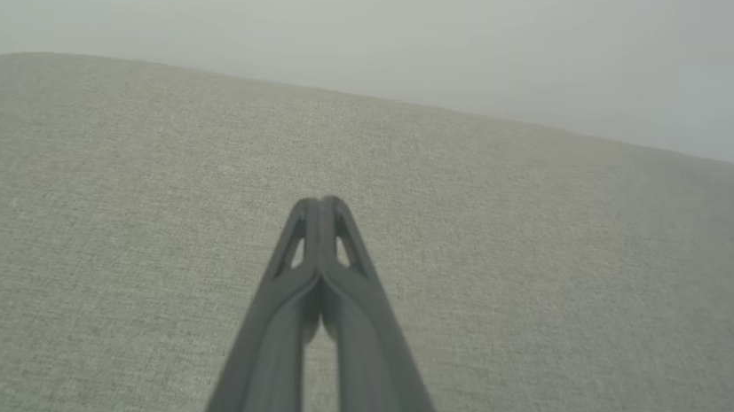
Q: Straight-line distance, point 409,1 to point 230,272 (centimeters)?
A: 49.3 centimeters
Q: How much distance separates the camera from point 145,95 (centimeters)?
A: 37.5 centimeters
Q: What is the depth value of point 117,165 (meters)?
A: 0.283 meters
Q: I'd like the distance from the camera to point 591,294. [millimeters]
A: 277 millimeters
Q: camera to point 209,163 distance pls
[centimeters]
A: 30.4 centimeters
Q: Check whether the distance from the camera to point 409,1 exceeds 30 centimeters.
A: yes
